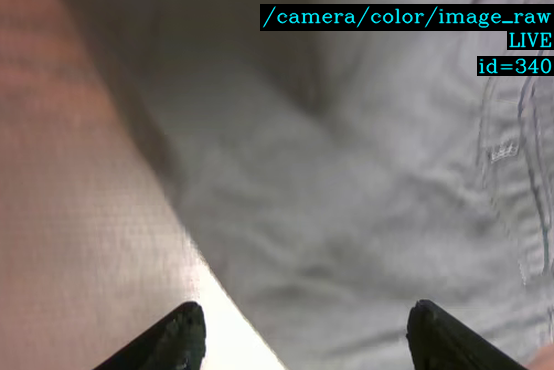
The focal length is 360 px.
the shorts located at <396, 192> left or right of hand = right
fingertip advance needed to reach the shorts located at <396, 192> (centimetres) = 10.6
